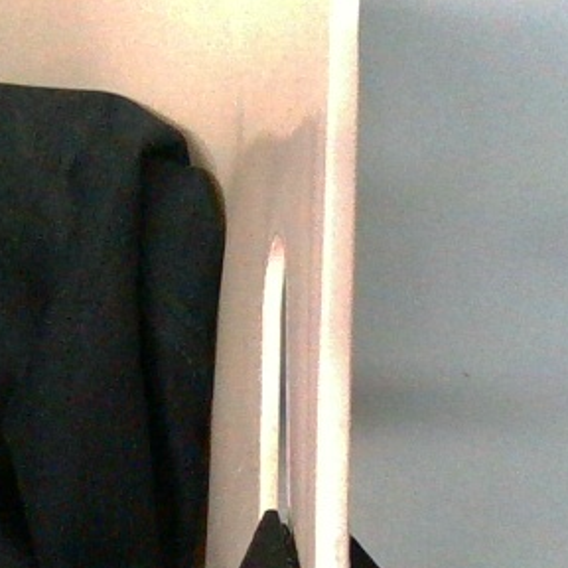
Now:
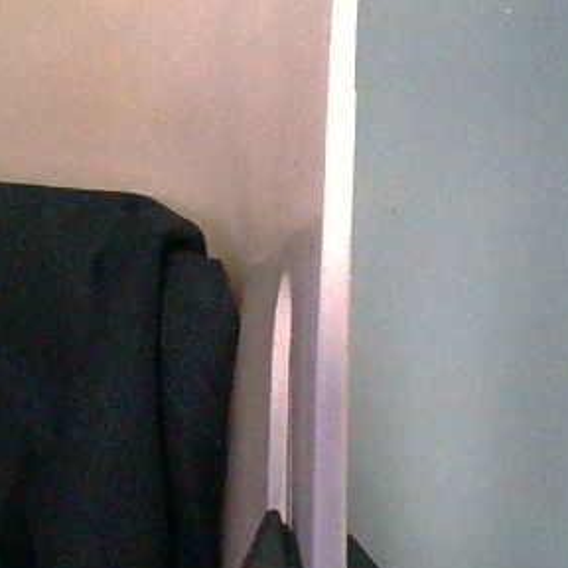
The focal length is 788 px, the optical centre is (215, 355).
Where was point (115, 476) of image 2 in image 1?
moved
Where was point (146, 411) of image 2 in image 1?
moved
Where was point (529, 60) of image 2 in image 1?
out of view
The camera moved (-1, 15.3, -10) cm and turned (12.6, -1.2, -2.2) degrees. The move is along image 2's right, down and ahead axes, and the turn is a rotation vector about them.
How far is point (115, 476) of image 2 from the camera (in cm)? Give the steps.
Same point in image 1: it moved, so can't triangulate
Estimated depth: about 20.1 cm
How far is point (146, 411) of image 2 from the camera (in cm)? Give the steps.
Same point in image 1: it moved, so can't triangulate
Estimated depth: about 20.9 cm
